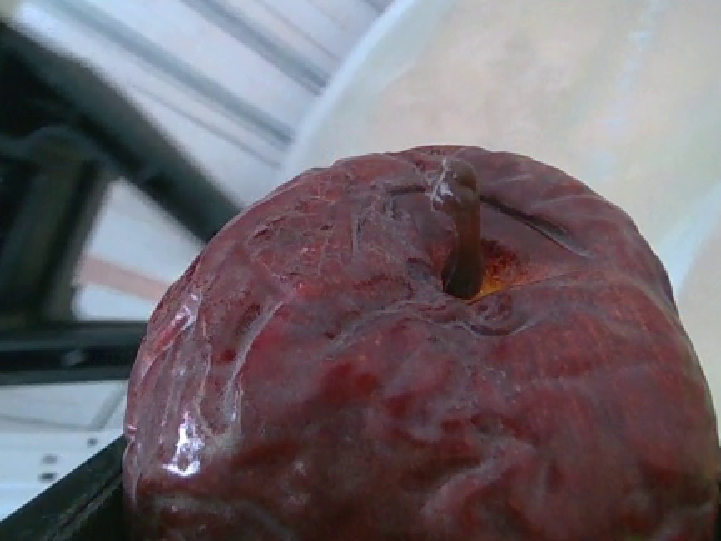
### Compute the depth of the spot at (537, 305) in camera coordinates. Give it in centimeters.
7.5 cm from the camera.

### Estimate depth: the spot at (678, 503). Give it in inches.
Maybe 2.7 in.

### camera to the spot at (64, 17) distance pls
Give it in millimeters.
572 mm from the camera.

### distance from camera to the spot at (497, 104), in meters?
Roughly 0.536 m from the viewpoint.

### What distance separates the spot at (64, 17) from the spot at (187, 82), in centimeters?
It's about 12.4 cm.

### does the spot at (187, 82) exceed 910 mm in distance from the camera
No.

